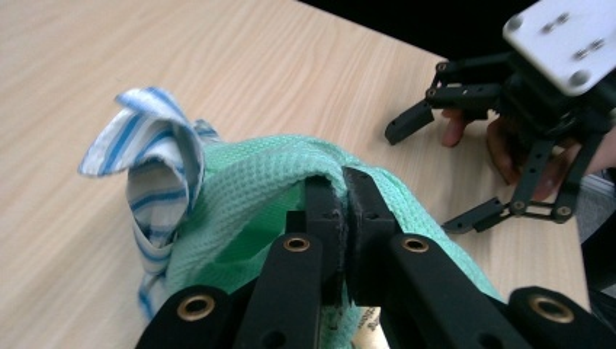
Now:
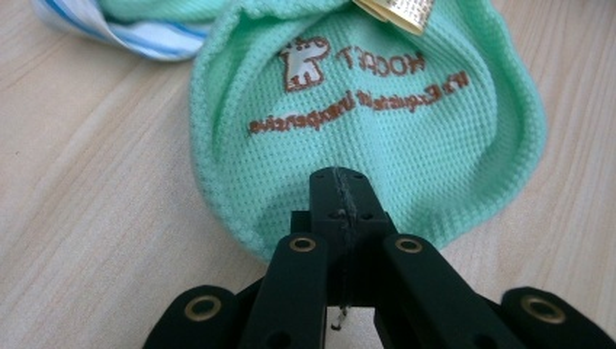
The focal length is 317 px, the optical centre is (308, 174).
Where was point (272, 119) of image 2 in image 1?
out of view
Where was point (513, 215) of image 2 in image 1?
out of view
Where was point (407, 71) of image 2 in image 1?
hidden
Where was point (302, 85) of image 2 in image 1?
out of view
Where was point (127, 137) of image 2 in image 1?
out of view
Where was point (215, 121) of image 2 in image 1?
out of view
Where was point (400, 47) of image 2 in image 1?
hidden
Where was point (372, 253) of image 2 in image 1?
on the gripper
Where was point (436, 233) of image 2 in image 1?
out of view
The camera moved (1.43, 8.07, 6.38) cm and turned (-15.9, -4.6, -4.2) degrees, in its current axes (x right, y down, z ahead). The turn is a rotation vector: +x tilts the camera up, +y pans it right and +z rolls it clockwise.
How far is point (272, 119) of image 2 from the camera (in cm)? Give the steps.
In image 1: out of view, so can't triangulate
Depth by eye ≈ 10.0 cm
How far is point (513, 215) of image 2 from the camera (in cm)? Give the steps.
In image 1: out of view, so can't triangulate
Depth by eye ≈ 12.5 cm
